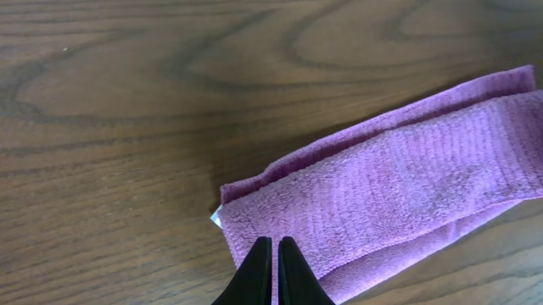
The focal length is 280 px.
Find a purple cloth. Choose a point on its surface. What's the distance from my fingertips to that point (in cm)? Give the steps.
Where the fingertips would meet: at (270, 250), depth ≈ 9.5 cm
Purple cloth: at (377, 194), depth ≈ 19.8 cm
Ahead = object depth - fingertip depth = 19.8 - 9.5 = 10.3 cm
Right of the fingertips ≈ 7.6 cm
Down from the fingertips ≈ -0.4 cm
Distance = √(ahead² + right² + down²) = √(10.3² + 7.6² + (-0.4)²) = 12.8 cm
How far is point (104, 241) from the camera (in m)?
0.175
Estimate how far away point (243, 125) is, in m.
0.210
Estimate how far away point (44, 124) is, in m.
0.184
